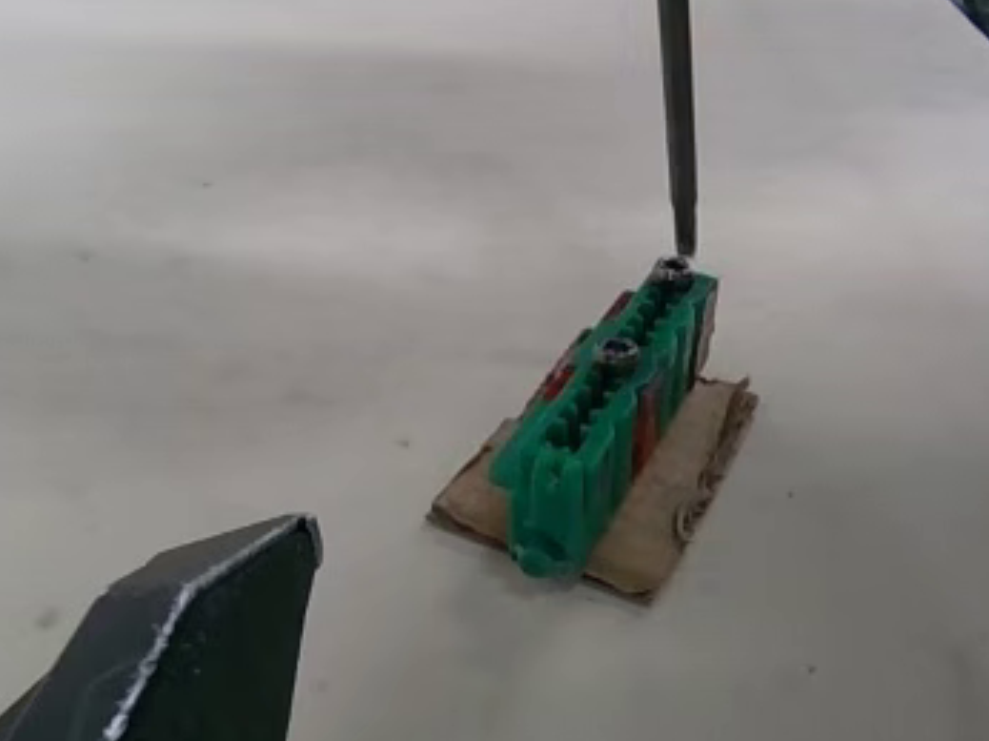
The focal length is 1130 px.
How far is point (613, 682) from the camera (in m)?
0.113
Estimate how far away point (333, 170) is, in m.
0.191
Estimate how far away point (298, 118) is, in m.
0.204
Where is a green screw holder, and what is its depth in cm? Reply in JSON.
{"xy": [598, 416], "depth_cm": 12.0}
